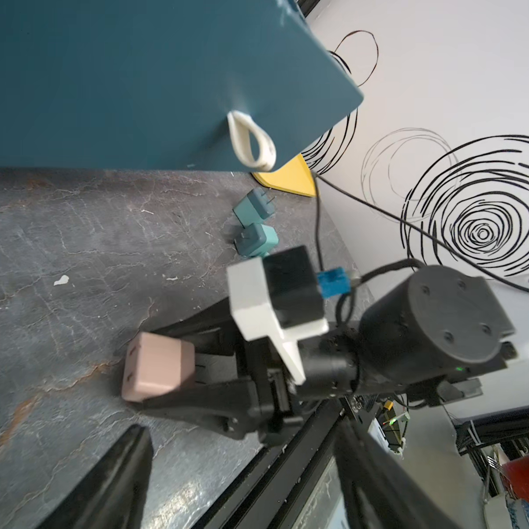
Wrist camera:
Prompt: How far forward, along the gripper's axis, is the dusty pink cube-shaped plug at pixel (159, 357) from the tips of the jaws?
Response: It's 0.10 m.

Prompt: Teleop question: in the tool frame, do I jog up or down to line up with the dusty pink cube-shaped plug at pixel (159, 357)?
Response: You'd move down.

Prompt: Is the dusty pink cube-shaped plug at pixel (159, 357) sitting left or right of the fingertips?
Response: Left, judging by the image.

